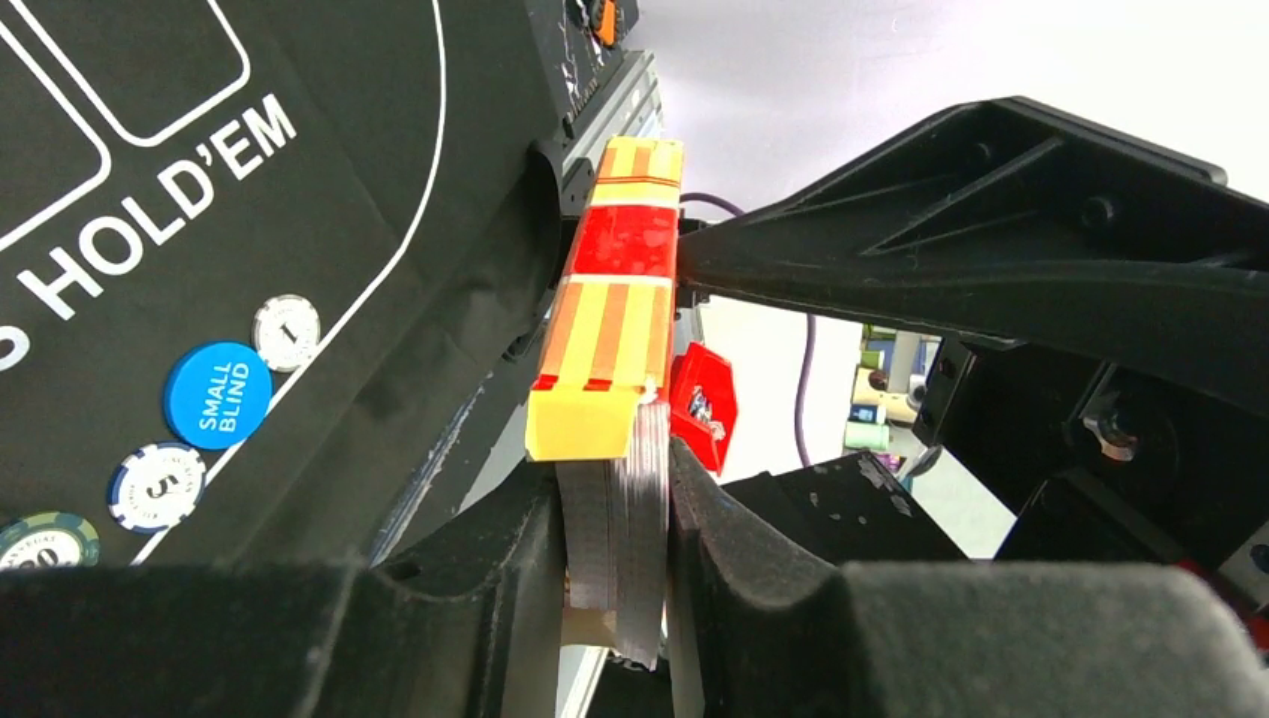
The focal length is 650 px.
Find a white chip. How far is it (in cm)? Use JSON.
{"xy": [288, 322], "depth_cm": 32.8}
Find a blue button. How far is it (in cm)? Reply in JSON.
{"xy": [217, 395], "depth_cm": 29.5}
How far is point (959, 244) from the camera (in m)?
0.127
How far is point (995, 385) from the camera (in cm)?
18.2
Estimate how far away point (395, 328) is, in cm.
40.6
